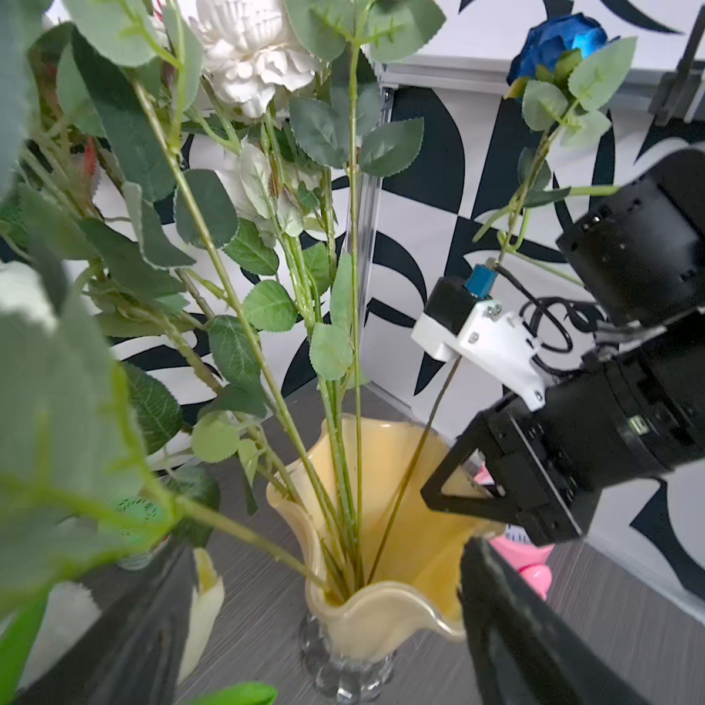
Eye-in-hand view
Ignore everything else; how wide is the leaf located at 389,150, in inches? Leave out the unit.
1.4
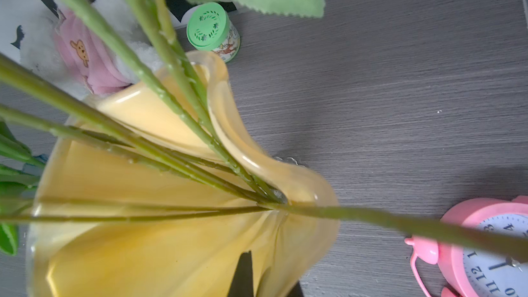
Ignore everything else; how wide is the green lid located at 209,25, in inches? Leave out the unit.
2.7
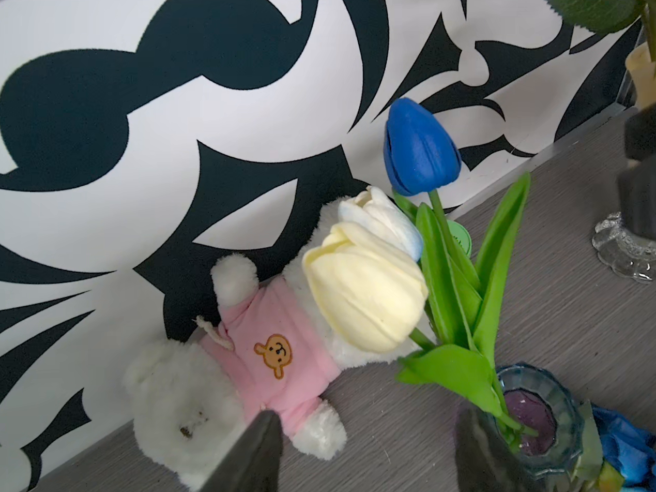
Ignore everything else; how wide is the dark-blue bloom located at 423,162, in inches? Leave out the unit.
1.1
